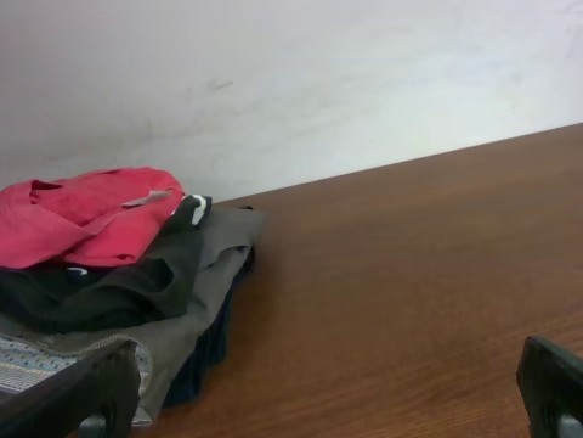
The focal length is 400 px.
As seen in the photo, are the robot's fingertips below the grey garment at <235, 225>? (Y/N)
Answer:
Y.
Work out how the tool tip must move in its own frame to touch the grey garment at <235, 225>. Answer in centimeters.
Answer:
Left: 9.8 cm, down: 11.1 cm and forward: 28.8 cm.
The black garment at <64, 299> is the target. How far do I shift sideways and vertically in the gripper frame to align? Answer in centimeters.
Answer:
Left: 19.7 cm and down: 10.8 cm.
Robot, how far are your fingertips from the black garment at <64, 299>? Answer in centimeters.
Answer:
Approximately 27.7 cm.
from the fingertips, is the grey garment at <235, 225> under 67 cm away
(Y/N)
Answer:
Y.
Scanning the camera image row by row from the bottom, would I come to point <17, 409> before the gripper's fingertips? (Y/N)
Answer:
Y.
